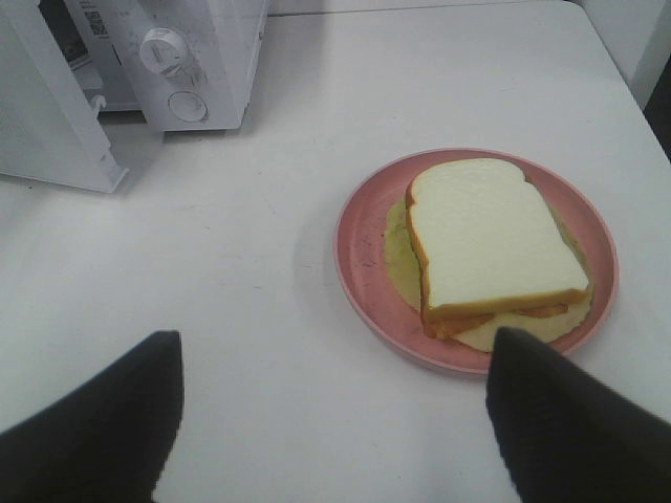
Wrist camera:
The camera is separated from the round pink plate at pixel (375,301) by 39 cm.
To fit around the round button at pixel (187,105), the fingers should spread 3 cm.
